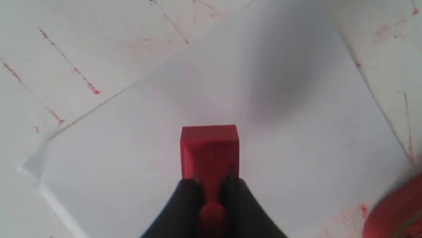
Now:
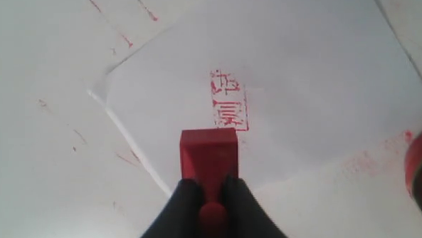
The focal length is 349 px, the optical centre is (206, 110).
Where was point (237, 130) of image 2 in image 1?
hidden
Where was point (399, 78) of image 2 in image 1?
[354, 155]
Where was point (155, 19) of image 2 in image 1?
[97, 92]
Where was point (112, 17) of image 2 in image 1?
[38, 88]
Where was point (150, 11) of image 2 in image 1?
[90, 83]
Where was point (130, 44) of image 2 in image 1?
[61, 121]
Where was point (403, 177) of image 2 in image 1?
out of view
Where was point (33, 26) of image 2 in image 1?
out of view
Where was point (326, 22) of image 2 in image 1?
[286, 100]
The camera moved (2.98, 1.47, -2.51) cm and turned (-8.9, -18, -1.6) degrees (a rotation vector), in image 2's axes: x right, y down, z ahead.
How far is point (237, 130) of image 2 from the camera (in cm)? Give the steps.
Same point in image 1: hidden, so can't triangulate
Estimated depth ≈ 19.8 cm
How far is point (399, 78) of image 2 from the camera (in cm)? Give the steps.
Same point in image 1: (354, 155)
Lens distortion: small
With the camera's turn undone = (354, 155) rotated by (8.9, 18, 1.6) degrees = (506, 111)
Parallax in x = 506 - 399 = 107 px
Pixels from centre = 506 - 206 = 300 px
Depth = (focal length * move right - pixels from centre * move ahead) / parallax = (349 * 2.98 - 300 * (-2.51)) / 107 = (1040.02 - (-753)) / 107 = 1793.02 / 107 = 16.8 cm
